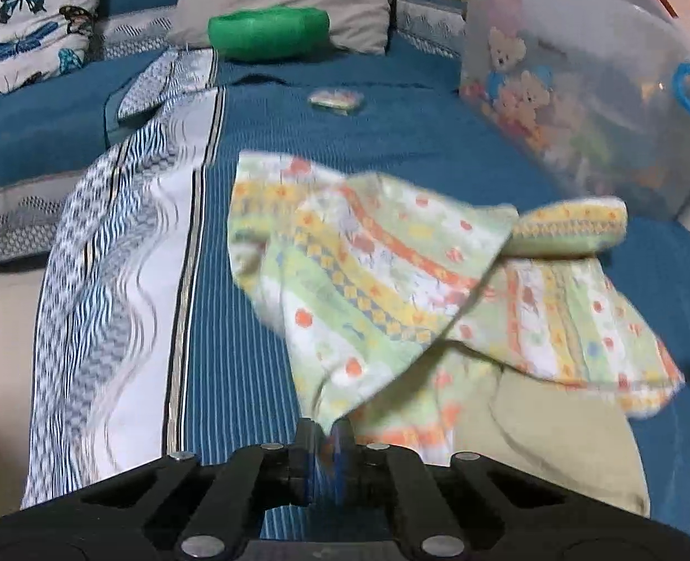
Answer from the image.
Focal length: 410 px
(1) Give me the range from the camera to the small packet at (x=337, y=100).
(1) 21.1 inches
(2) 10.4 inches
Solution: (1)
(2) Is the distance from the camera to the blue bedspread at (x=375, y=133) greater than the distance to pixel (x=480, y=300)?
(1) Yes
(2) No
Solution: (1)
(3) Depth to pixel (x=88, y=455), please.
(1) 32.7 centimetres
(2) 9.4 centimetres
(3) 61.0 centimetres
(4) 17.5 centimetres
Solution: (4)
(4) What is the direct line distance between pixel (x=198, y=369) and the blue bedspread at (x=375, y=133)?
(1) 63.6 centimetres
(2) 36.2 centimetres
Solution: (2)
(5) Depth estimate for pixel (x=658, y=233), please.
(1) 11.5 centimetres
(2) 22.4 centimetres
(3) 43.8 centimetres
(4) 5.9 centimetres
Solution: (3)
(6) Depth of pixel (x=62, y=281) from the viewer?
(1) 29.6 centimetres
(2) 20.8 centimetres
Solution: (1)
